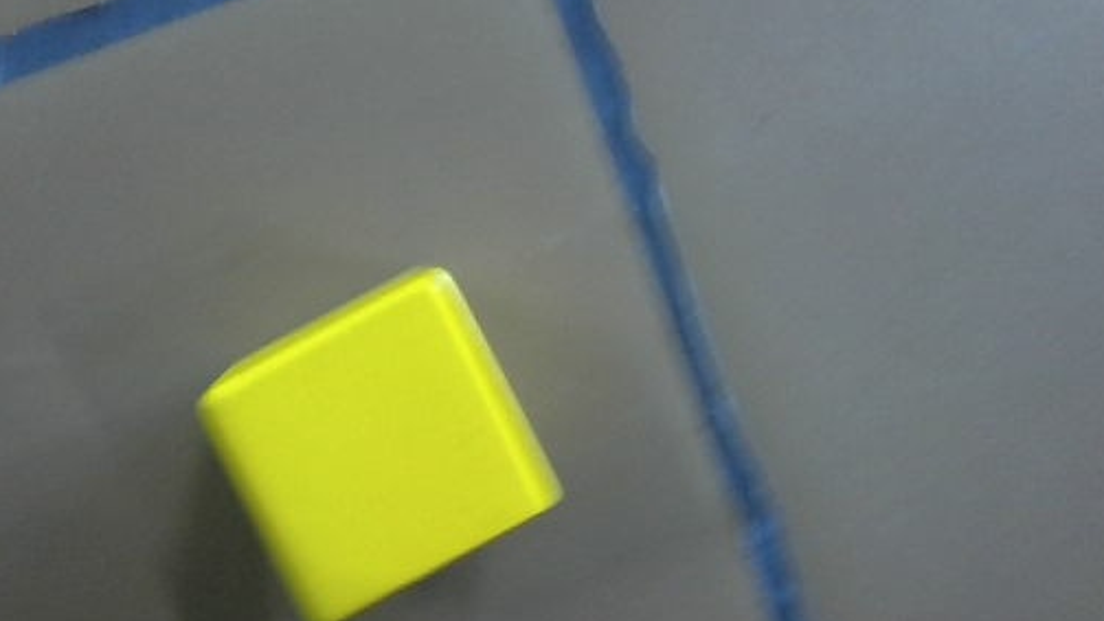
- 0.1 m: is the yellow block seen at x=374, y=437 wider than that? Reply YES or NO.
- NO.
